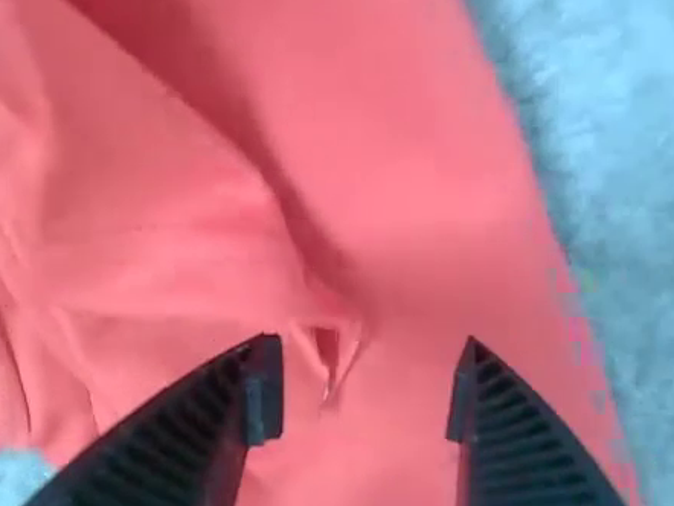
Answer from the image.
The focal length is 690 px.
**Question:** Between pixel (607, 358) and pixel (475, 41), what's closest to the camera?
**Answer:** Pixel (475, 41) sits closer.

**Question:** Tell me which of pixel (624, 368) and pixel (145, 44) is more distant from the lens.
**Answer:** Pixel (624, 368) is further away.

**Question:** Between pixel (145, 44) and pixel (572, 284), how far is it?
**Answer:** It's about 10.8 centimeters.

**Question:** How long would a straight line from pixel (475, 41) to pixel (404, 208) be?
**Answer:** Roughly 3.6 centimeters in a straight line.

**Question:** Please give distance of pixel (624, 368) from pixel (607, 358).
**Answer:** Roughly 0.6 centimeters.

